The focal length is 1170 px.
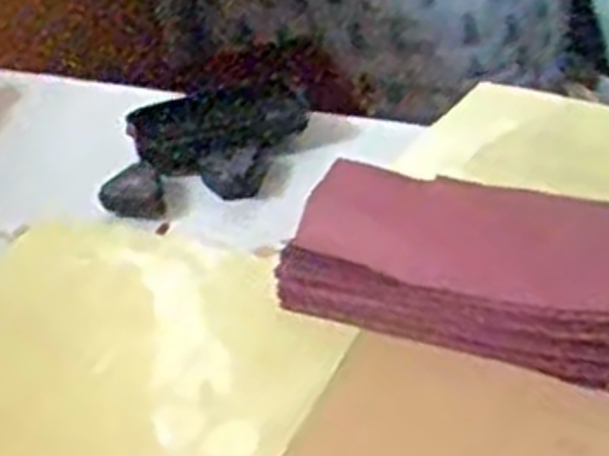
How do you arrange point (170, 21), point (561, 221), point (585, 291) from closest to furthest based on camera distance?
point (585, 291)
point (561, 221)
point (170, 21)

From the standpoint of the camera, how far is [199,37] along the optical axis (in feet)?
5.054

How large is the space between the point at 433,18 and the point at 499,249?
981 mm

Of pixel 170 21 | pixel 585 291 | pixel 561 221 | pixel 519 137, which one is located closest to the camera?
pixel 585 291

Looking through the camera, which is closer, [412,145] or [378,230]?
[378,230]

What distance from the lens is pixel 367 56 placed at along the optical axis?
156.4 centimetres

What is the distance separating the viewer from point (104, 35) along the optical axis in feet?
5.038

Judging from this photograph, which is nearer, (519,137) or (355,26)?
(519,137)

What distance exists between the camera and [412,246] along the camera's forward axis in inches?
23.47

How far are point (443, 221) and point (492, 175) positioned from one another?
130mm

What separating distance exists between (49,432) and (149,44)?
1.045m

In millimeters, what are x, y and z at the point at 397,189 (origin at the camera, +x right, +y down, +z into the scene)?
(49, -21, 640)

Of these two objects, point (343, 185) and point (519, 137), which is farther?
point (519, 137)

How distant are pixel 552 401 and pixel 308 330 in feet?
0.395

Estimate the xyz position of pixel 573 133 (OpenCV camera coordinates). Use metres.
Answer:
(0.160, -0.057, 0.728)

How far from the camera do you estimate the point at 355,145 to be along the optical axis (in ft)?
2.370

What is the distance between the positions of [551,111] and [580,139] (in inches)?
1.02

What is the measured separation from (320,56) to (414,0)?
142mm

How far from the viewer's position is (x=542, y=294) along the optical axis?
557 mm

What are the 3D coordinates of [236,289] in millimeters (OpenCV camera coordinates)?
(-37, 33, 630)

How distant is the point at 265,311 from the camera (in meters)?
0.610

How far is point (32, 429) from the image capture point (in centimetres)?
56.0

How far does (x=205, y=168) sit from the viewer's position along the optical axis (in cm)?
71.1
